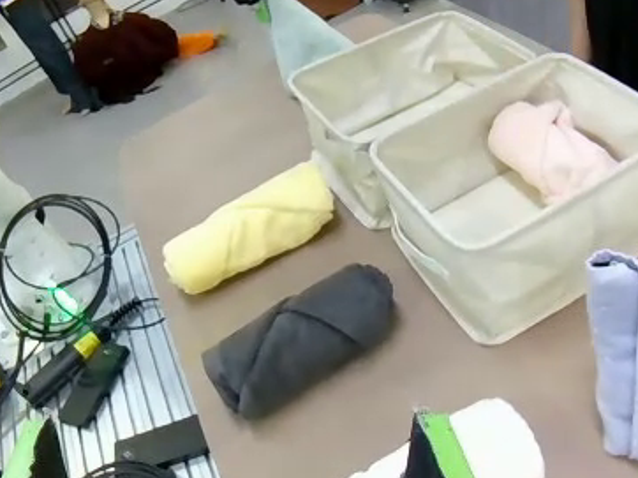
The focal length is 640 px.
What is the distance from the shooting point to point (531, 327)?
0.627m

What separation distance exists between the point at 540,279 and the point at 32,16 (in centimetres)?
345.9

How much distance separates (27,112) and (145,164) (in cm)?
337.3

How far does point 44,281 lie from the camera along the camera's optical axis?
39.94 inches

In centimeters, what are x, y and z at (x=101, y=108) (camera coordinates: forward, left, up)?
(354.9, 126.9, 77.5)

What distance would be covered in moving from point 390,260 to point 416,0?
2.735 meters

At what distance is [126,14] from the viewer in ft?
11.391

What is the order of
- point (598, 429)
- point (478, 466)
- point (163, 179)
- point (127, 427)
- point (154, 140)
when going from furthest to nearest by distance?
point (154, 140) → point (163, 179) → point (127, 427) → point (598, 429) → point (478, 466)

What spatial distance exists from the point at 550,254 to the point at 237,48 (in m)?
3.198

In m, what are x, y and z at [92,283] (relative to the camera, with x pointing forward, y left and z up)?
(1.090, 0.404, -0.079)

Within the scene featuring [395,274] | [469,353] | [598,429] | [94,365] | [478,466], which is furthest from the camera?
[94,365]

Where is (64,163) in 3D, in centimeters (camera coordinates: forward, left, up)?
(318.3, 134.4, 40.7)

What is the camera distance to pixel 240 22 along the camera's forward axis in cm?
376.5

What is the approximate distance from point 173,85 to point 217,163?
256.3cm

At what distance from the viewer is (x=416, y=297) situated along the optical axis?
0.703 m

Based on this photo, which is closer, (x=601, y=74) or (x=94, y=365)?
(x=601, y=74)

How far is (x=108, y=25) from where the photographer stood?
10.960 ft

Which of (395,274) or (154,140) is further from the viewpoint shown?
(154,140)

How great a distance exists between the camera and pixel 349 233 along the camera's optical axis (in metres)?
0.808

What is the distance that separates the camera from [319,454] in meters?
0.599

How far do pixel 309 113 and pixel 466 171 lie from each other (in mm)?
217

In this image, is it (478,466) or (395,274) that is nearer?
(478,466)

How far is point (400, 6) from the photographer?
3150mm
